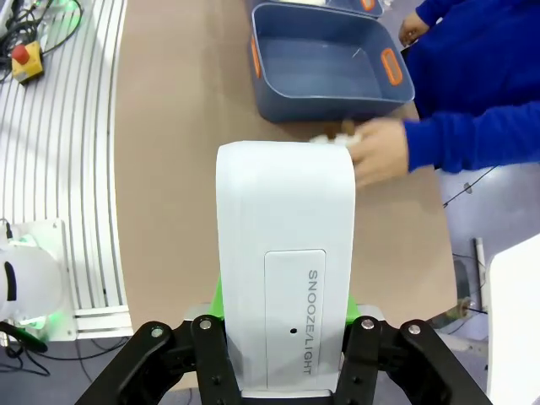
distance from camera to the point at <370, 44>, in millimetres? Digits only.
547
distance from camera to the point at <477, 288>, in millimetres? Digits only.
1567
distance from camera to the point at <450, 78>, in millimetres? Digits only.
548
